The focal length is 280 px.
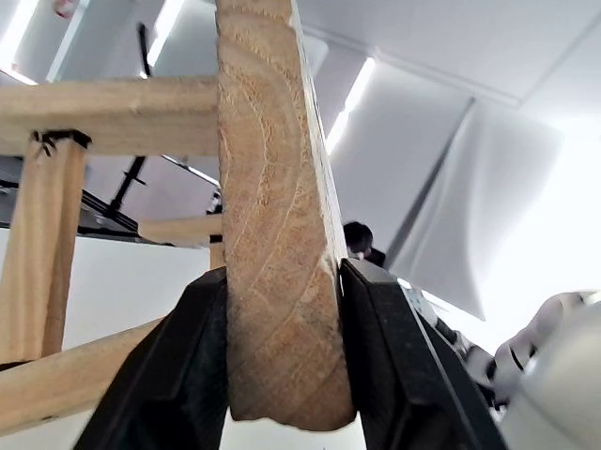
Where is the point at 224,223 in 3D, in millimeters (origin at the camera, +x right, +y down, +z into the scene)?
(-23, -6, 86)

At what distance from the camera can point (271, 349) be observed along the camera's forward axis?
7.3cm

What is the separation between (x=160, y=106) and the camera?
0.407ft

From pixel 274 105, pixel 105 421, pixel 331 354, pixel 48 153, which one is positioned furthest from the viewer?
pixel 48 153

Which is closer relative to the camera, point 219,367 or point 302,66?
point 219,367

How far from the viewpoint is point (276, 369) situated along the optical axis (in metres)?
0.07

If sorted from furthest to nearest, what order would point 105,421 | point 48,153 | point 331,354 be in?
point 48,153, point 331,354, point 105,421

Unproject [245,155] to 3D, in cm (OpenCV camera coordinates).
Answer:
(-1.8, -3.0, 9.3)

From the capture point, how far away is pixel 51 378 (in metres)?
0.10

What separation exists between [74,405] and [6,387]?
30 millimetres

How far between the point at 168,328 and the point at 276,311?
2.6 cm

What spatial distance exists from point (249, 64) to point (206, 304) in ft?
0.28

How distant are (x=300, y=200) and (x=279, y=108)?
0.117 ft

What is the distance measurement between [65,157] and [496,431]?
7.05 inches

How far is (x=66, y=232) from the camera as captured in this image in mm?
125

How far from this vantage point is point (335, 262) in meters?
0.08

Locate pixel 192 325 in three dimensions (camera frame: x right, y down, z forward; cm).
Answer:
(-2.4, 1.8, 6.3)

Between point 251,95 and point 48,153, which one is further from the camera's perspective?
point 48,153

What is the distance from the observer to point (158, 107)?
0.12m

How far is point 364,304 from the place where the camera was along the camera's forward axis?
2.68 inches

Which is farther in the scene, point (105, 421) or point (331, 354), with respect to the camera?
point (331, 354)

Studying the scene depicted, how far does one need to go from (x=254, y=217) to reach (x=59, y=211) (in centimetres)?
10.0

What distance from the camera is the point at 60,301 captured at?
0.390 feet
